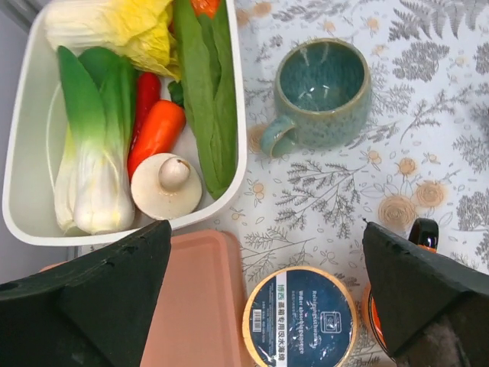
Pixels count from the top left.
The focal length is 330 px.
Is the mug at [322, 80] on the gripper's right or left side? Format: JSON
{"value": "right"}
how far forward along the gripper's axis is the mug at [322, 80] relative to the finger tips
Measure in centimeters. Format: JSON
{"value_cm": 27.5}
